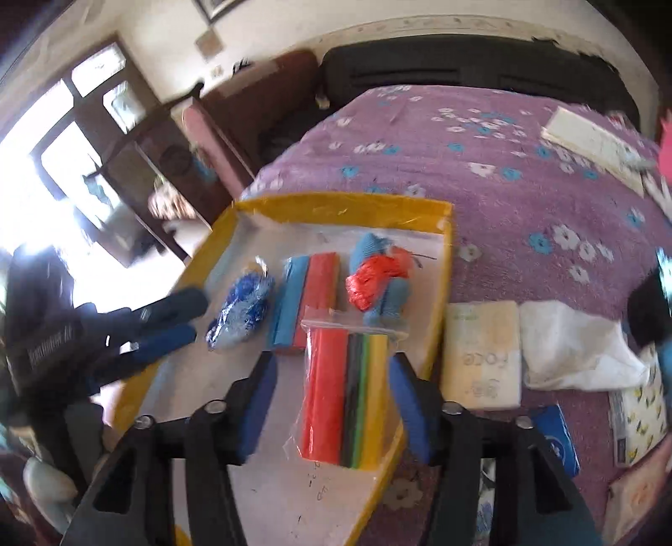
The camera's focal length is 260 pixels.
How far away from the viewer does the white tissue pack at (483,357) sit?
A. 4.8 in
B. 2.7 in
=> A
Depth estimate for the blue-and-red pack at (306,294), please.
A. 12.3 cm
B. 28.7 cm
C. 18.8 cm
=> C
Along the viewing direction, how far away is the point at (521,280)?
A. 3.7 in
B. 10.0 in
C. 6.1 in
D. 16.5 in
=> C
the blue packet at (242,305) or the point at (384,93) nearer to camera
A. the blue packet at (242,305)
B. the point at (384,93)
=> A
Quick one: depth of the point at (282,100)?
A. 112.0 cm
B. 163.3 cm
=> A
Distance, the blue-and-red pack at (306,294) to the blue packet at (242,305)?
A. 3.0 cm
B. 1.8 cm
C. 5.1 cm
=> C
